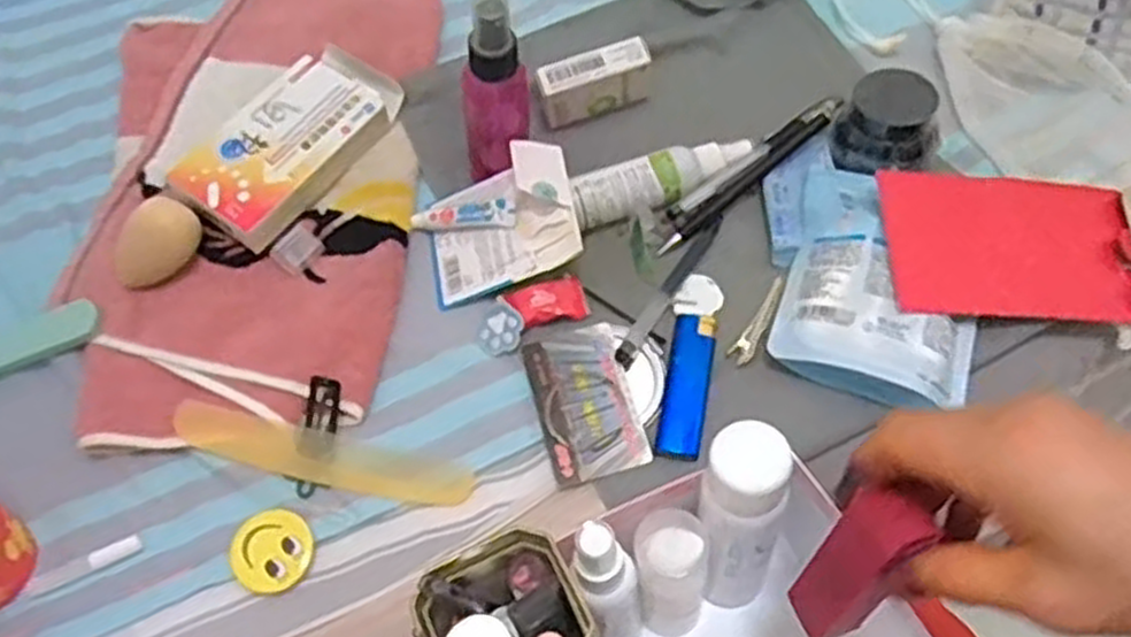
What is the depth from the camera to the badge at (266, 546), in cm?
47.6
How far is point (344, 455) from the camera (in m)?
0.50
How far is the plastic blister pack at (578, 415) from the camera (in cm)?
50.4
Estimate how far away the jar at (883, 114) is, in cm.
55.1
